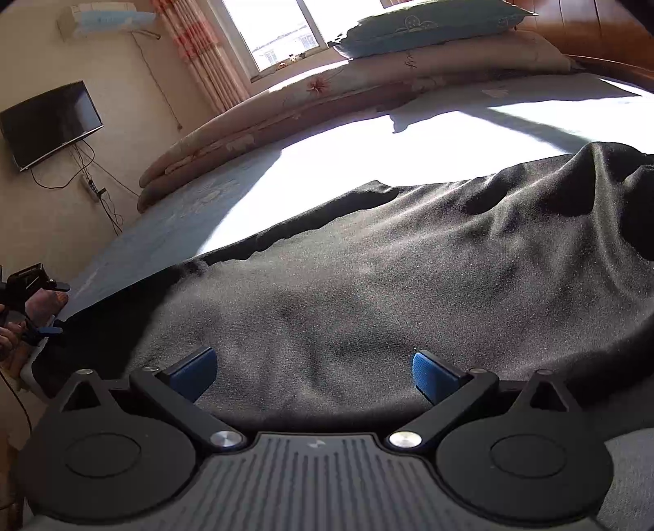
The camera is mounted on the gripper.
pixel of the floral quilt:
(285, 110)
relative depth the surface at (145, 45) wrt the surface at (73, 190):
46.8 cm
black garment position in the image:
(368, 278)
